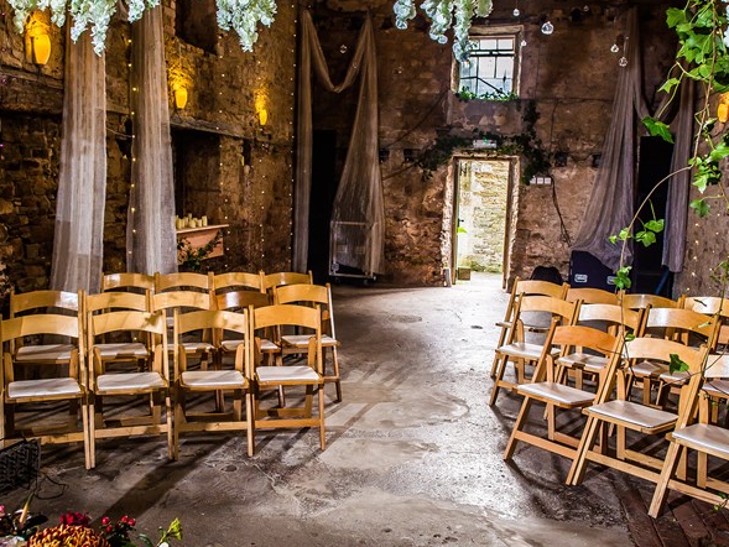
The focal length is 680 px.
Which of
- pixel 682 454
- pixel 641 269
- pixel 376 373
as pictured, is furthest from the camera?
pixel 641 269

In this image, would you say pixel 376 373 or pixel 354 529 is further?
pixel 376 373

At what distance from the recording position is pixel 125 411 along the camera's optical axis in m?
4.54

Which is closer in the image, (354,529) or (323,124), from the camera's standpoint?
(354,529)

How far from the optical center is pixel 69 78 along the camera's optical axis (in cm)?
517

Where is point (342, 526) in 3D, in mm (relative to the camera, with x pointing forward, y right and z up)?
(3143, -104, -1166)

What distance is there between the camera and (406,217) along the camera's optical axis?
11.4 metres

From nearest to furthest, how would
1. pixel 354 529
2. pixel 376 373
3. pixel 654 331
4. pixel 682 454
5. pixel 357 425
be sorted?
pixel 354 529
pixel 682 454
pixel 357 425
pixel 376 373
pixel 654 331

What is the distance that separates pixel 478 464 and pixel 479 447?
285mm

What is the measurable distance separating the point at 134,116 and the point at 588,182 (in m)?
7.39

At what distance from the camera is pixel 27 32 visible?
489 centimetres

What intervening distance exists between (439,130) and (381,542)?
9.01m

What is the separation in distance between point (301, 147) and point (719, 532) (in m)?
7.94

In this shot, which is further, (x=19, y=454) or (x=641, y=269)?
(x=641, y=269)

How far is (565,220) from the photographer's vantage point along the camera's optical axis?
36.2 ft

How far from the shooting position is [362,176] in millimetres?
11114

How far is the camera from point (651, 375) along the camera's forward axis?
4.59 metres

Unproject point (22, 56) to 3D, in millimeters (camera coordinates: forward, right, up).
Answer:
(4869, -2489, 1583)

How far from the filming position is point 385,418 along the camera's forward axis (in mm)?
4701

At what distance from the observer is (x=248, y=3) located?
7.39ft

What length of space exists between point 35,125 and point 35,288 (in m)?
1.27

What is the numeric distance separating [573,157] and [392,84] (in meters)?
3.11

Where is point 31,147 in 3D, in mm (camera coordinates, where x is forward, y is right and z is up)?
(5150, -2565, 968)
